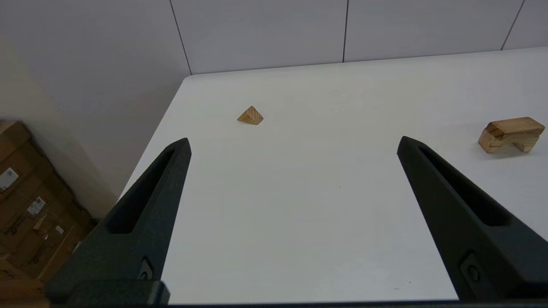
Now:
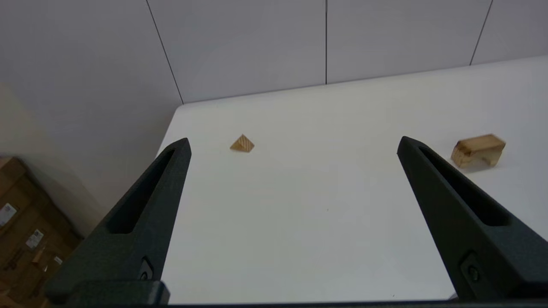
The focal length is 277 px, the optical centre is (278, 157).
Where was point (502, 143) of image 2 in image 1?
[541, 127]
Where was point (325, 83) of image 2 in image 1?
[342, 61]
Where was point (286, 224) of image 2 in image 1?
[294, 199]
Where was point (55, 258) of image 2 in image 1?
[56, 227]
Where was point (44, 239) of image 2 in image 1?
[46, 207]
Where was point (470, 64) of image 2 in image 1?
[502, 49]
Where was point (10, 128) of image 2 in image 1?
[13, 90]
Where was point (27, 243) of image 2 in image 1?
[28, 209]
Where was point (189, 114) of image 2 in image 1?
[197, 84]
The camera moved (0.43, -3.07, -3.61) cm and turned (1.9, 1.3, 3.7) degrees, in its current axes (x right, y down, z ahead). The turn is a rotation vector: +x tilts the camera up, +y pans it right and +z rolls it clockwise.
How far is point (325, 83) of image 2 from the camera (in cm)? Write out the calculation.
In image 1: (342, 61)
Lens distortion: small
With the camera's turn undone = (342, 61) rotated by (-1.9, -1.3, -3.7) degrees = (329, 68)
Parallax in y = 68 - 83 = -15 px
Pixels from centre = 68 - 157 = -89 px
Depth = (focal length * move down - pixels from centre * move ahead) / parallax = (277 * (-3.07) - (-89) * (-3.61)) / (-15) = (-850.39 - 321.29) / (-15) = -1171.68 / (-15) = 78.1 cm
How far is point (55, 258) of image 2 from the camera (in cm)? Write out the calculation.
In image 1: (56, 227)
Lens distortion: small
With the camera's turn undone = (56, 227) rotated by (-1.9, -1.3, -3.7) degrees = (49, 253)
Parallax in x = 49 - 55 = -6 px, too small to triangulate
Estimated depth: about 103.7 cm
